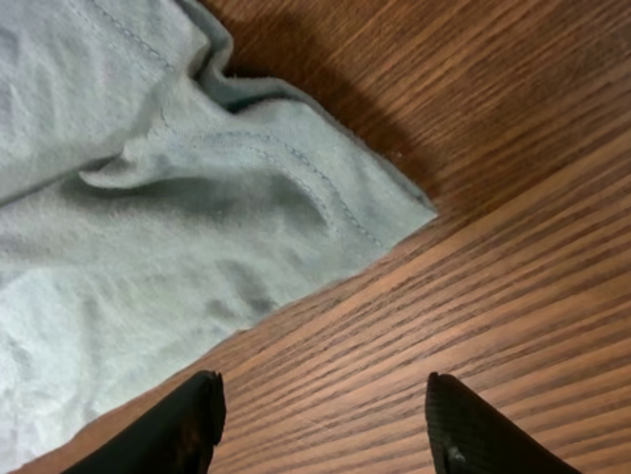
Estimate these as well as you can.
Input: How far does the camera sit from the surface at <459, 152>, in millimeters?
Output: 104
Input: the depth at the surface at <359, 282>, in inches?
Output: 5.1
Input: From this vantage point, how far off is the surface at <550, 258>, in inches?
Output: 4.3
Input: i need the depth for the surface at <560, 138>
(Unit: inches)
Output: 3.8
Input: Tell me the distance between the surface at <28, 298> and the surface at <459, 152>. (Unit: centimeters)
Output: 18.5
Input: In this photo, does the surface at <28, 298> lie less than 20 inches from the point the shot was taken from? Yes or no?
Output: Yes.
